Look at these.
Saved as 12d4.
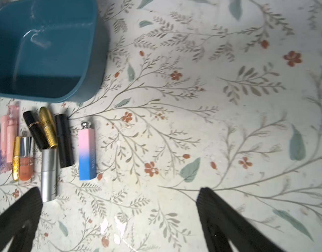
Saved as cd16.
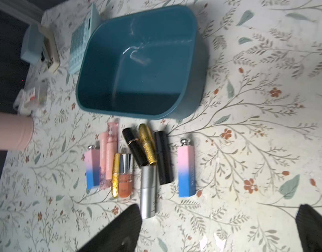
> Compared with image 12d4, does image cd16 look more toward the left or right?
left
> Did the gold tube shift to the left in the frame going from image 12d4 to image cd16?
no
